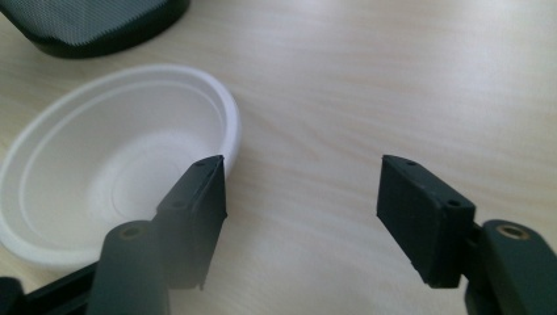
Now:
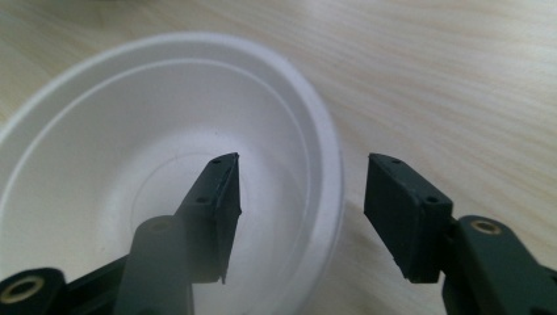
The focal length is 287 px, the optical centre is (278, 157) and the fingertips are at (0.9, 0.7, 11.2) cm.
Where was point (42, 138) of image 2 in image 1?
[39, 152]
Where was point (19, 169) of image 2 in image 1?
[25, 177]
